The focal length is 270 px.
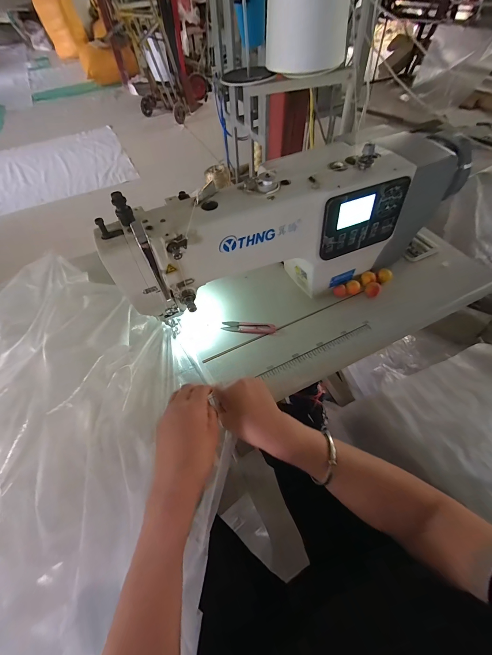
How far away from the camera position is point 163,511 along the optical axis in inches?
10.94

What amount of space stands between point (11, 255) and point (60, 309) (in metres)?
1.79

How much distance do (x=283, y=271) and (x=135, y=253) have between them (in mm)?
341

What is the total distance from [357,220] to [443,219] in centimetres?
143.8

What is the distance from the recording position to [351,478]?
351 mm

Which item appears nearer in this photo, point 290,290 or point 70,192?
point 290,290

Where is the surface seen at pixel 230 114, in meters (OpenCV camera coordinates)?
(-0.093, -1.277, 1.626)

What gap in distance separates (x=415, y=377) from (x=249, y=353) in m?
0.53

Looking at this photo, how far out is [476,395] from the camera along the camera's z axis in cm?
72.3

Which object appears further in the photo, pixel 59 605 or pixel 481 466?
pixel 481 466

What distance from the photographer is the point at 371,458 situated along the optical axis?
1.179 feet

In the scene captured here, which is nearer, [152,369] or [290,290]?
[152,369]

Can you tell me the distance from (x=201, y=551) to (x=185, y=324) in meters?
0.35

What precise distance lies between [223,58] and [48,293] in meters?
1.64

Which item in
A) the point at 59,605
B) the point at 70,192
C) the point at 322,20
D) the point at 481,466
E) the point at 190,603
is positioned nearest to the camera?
the point at 59,605

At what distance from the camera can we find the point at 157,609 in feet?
0.84

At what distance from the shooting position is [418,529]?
0.991 feet

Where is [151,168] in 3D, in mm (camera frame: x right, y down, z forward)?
(-765, -1286, 2200)

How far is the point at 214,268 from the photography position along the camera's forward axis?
0.40 meters

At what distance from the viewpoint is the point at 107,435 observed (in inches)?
15.03

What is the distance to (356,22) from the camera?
53.3 centimetres

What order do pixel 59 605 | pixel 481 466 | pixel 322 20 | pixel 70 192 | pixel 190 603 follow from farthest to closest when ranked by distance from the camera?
1. pixel 70 192
2. pixel 481 466
3. pixel 322 20
4. pixel 190 603
5. pixel 59 605

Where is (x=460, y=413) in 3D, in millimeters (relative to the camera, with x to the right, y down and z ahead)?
(543, 218, 689)
